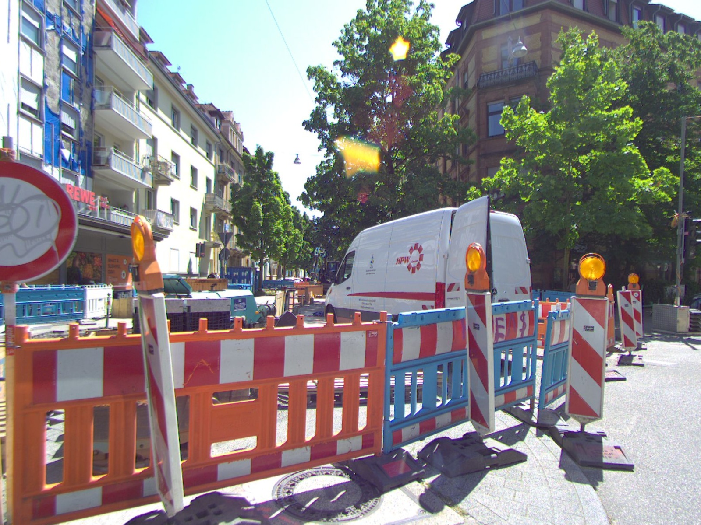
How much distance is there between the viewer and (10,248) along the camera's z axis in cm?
204

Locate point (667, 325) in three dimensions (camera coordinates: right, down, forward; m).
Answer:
(9.32, 1.79, 12.96)

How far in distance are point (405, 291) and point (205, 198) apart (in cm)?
3287

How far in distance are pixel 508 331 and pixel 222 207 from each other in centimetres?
4184

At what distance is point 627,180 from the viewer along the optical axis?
14762mm

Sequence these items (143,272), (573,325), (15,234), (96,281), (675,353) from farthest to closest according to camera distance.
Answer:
1. (143,272)
2. (675,353)
3. (573,325)
4. (96,281)
5. (15,234)

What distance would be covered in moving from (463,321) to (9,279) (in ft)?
10.9

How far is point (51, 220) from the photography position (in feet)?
6.94

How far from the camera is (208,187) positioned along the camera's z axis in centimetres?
4092

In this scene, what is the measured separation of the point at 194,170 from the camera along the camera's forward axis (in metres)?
36.6

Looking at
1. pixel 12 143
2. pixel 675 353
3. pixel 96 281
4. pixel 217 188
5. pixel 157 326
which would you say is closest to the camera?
pixel 96 281

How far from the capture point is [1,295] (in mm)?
2241

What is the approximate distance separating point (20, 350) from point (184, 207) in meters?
27.5

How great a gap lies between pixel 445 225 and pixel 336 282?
441cm

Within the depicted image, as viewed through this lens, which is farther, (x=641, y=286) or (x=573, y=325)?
(x=641, y=286)

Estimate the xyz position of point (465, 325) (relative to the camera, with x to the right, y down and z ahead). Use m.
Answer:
(1.05, 0.55, 3.97)

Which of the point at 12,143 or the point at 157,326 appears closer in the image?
the point at 157,326

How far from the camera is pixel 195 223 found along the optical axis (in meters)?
36.8

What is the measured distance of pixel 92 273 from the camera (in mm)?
2263

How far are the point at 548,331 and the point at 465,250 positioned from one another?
2271 mm

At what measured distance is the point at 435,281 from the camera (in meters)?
7.16

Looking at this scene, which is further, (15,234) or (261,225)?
(261,225)

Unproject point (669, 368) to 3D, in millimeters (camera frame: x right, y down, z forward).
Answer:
(5222, 1677, 7216)
